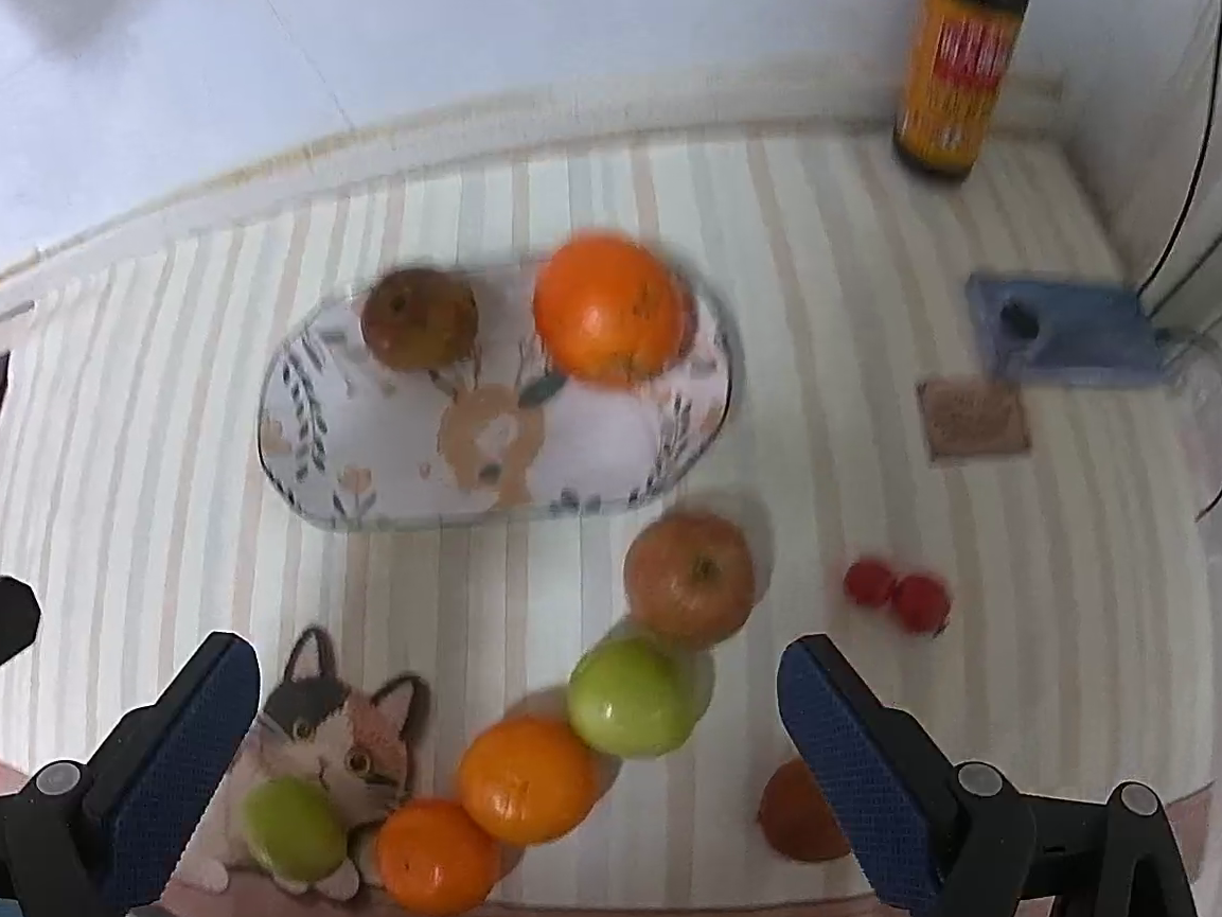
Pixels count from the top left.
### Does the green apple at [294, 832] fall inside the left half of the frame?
Yes.

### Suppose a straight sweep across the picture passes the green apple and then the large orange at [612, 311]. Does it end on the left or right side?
Right.

